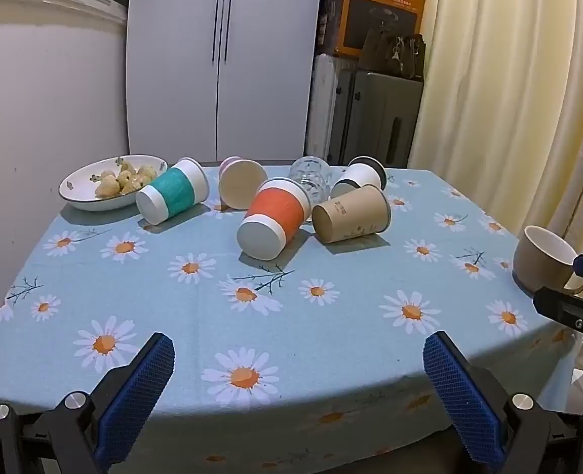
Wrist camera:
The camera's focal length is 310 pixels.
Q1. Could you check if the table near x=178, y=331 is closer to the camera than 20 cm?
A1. No.

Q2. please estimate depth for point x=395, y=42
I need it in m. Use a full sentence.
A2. The distance between the lens and point x=395, y=42 is 1.126 m.

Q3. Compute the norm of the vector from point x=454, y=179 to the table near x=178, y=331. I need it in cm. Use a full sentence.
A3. Measured in 3D, the distance from point x=454, y=179 to the table near x=178, y=331 is 128.4 cm.

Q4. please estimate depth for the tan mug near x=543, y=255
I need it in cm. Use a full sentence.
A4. The depth of the tan mug near x=543, y=255 is 30.9 cm.

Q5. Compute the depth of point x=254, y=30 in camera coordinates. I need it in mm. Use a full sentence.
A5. Point x=254, y=30 sits 1367 mm from the camera.

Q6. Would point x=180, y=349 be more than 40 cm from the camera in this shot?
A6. No.

